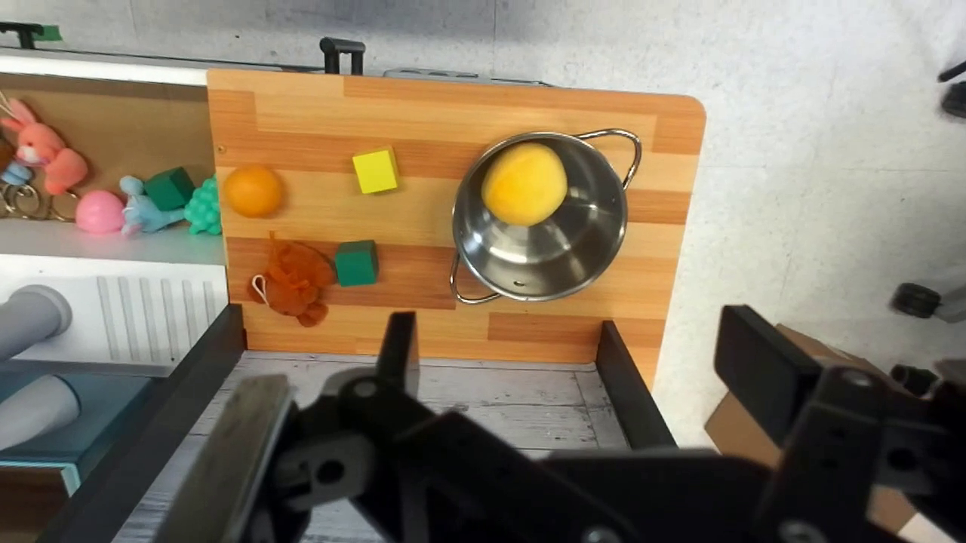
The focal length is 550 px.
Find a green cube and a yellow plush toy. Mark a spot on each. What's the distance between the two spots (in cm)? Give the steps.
Green cube: at (357, 262), depth ≈ 44.5 cm
Yellow plush toy: at (524, 185), depth ≈ 41.4 cm
Difference across the image ≈ 14.4 cm
Depth difference = 44.5 − 41.4 = 3.1 cm
Distance = √(difference across the image² + depth difference²) = √(14.4² + 3.1²) = 14.7 cm
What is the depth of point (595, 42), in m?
0.905
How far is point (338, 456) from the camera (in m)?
0.113
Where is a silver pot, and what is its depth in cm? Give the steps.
Location: (593, 240)
Edges: (453, 220), (626, 213)
Size in the image = √((626 − 453)² + (220 − 213)²) = 173 px
Real size ≈ 12.8 cm
Depth = focal length × real size / size in the image = 550 × 12.8 / 173 = 40.7 cm
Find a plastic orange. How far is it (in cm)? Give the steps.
Location: (253, 191)
Edges: (253, 164), (253, 217)
Size in the image = 217 − 164 = 53 px
Real size ≈ 4.0 cm
Depth = focal length × real size / size in the image = 550 × 4.0 / 53 = 41.5 cm
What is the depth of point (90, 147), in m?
0.524
